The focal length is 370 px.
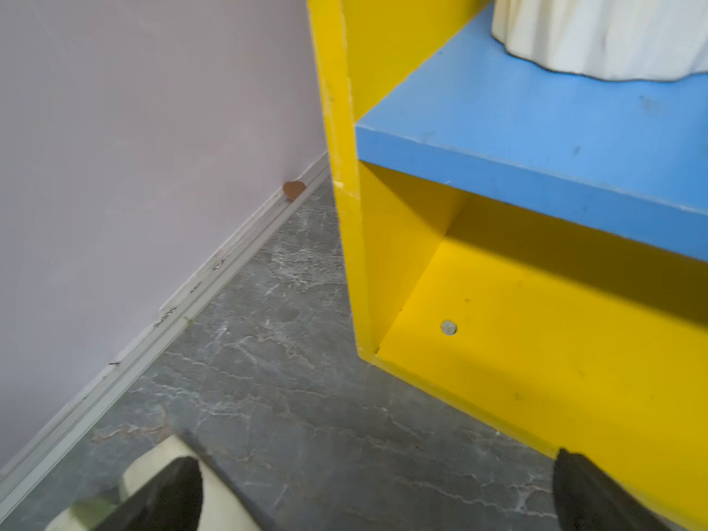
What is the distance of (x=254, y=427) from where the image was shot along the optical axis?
20.2 centimetres

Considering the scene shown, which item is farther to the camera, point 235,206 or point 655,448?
point 235,206

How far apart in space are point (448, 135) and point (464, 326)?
0.13m

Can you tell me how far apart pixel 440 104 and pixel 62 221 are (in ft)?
0.79

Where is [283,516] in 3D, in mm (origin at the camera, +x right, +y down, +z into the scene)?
(-33, 111, 173)

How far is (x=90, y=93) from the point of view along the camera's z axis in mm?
232

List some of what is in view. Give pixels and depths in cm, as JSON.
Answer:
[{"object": "white pot", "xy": [636, 15], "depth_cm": 11.2}, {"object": "rack", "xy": [636, 400], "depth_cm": 18.1}]

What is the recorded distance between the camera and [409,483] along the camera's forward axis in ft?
0.58

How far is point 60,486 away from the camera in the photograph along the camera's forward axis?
0.19m

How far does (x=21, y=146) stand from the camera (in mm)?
210

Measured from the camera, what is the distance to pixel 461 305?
228 millimetres

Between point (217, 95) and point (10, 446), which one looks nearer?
point (10, 446)

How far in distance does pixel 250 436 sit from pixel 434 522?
3.99 inches

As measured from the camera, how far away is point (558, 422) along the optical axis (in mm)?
179

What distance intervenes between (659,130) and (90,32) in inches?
11.33

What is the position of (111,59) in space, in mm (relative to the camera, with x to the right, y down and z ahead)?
(-151, -120, 237)

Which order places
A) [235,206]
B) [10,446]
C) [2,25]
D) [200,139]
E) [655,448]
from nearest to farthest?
[655,448] → [2,25] → [10,446] → [200,139] → [235,206]

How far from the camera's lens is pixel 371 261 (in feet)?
0.54
